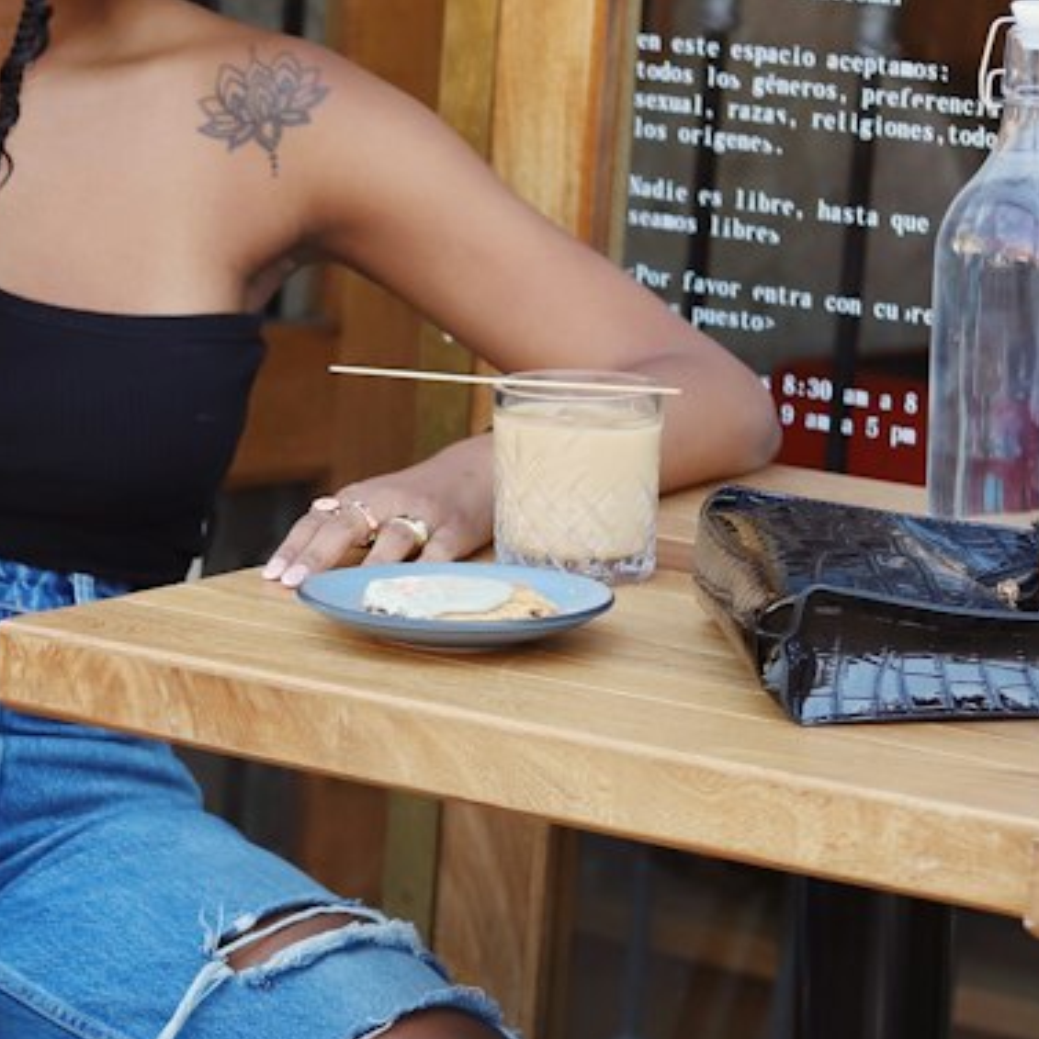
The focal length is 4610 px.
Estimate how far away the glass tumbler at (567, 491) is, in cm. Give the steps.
Edge pixels: (602, 374), (602, 582)
Actual size ~ 11.9 cm
Size in pixels = 582 - 374 = 208 px
Distance = focal length * actual size / size in pixels = 4610 * 11.9 / 208 = 263.7 cm
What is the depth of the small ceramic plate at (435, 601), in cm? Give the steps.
Edge pixels: (297, 597), (613, 597)
Actual size ~ 17.0 cm
Size in pixels = 613 - 297 = 316 px
Distance = focal length * actual size / size in pixels = 4610 * 17.0 / 316 = 248.0 cm
